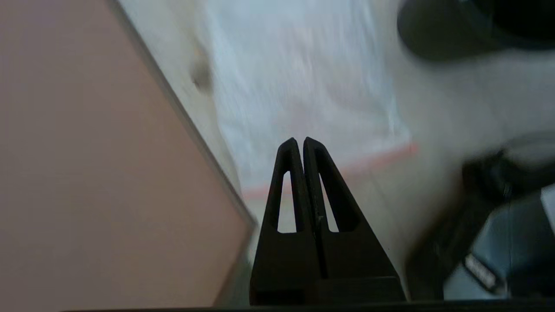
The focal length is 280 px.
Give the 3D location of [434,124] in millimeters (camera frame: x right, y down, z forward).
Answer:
(356, -79, 639)

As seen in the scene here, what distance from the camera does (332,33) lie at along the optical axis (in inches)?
20.76

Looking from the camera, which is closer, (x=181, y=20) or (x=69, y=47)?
(x=69, y=47)

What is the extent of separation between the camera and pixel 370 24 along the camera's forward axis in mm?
538

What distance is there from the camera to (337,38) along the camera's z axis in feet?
1.73

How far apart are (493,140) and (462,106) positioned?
0.362 ft

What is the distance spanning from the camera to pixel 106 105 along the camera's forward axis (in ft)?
1.33

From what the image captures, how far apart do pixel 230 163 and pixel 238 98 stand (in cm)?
16.5

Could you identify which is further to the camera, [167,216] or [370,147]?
[370,147]

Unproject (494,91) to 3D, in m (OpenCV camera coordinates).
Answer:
(0.480, -0.150, 0.622)

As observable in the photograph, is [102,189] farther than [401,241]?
No

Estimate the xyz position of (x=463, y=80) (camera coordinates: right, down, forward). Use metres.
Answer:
(0.411, -0.174, 0.621)

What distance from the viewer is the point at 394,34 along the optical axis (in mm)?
612

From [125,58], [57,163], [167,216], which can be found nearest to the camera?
[57,163]

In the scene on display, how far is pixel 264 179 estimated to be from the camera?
0.59 metres

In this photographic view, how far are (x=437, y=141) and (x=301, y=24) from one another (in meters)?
0.40

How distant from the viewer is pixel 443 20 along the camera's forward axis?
16.07 inches

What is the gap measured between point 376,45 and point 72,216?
0.55m

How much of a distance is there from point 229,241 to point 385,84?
0.42 metres

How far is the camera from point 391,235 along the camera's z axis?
0.68 metres

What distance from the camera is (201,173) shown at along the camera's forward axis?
553 mm

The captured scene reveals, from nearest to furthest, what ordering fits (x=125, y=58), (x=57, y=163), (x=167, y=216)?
(x=57, y=163)
(x=167, y=216)
(x=125, y=58)

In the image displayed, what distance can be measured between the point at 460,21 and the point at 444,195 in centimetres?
41.6
